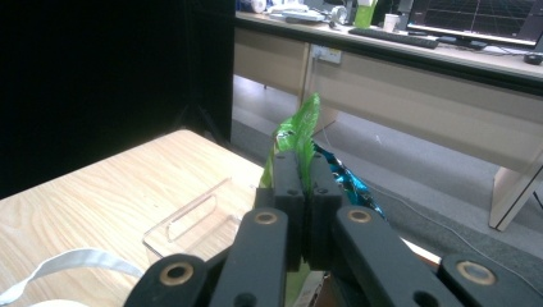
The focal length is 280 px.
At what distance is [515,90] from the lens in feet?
2.551

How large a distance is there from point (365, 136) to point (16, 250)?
2049 mm

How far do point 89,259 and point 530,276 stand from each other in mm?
1615

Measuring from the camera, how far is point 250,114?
7.414ft

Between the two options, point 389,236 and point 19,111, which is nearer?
point 389,236

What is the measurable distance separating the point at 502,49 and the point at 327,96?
2.911 ft

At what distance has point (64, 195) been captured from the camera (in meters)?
0.458

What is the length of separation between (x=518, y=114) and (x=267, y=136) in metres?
1.351

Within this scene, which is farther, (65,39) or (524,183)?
(524,183)

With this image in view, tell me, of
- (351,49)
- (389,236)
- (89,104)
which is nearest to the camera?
(389,236)

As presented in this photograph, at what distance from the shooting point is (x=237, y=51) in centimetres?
191.9

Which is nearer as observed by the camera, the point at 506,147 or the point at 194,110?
the point at 506,147

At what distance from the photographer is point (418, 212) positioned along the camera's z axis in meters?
1.455

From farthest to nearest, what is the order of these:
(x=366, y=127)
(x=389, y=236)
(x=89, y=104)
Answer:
(x=366, y=127) → (x=89, y=104) → (x=389, y=236)

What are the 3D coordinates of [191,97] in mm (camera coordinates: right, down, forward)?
(-442, -311, 1538)

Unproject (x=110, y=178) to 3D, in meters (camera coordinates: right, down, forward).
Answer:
(-0.291, 0.044, 0.502)

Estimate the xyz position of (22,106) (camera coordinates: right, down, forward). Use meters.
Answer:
(-0.906, -0.173, 1.006)

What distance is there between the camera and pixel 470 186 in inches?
66.19

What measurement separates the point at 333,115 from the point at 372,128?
341 millimetres

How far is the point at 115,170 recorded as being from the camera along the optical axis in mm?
521

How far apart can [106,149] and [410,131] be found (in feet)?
4.998

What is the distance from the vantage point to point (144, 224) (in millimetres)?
422

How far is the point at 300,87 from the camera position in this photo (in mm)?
1720
